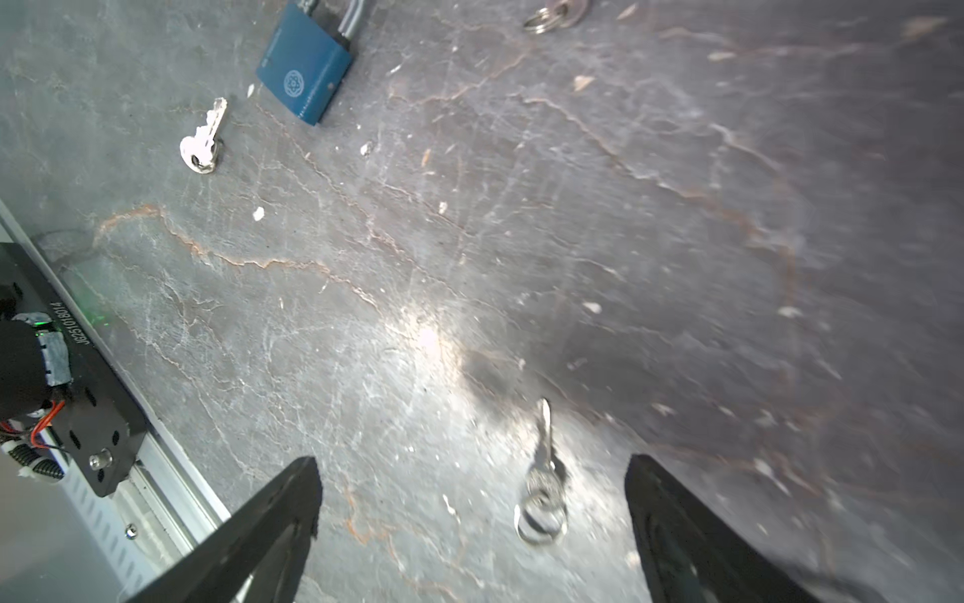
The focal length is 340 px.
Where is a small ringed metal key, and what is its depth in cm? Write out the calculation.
Pixel: (544, 448)
Opposite edges: (540, 399), (540, 545)
Apparent span = 545 - 399 = 146 px
Real span ~ 5.7 cm
Depth = focal length * real span / apparent span = 340 * 5.7 / 146 = 13.3 cm
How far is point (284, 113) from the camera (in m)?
0.170
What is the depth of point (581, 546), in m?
0.132
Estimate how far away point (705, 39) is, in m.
0.109
